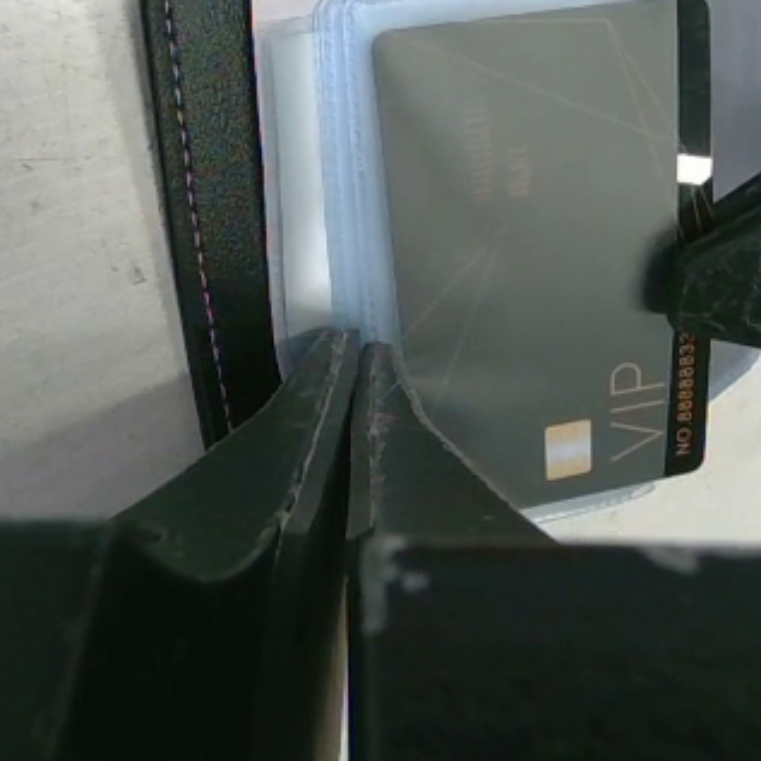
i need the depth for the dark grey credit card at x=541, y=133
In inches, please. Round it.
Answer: The camera is separated from the dark grey credit card at x=541, y=133 by 6 inches.
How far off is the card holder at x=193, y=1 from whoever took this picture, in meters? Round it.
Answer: The range from the camera to the card holder at x=193, y=1 is 0.13 meters.
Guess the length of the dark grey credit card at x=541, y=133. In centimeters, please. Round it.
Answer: At its longest, the dark grey credit card at x=541, y=133 measures roughly 8 centimeters.
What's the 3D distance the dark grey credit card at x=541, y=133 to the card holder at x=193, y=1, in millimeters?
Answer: In the real scene, the dark grey credit card at x=541, y=133 and the card holder at x=193, y=1 are separated by 55 millimeters, point to point.
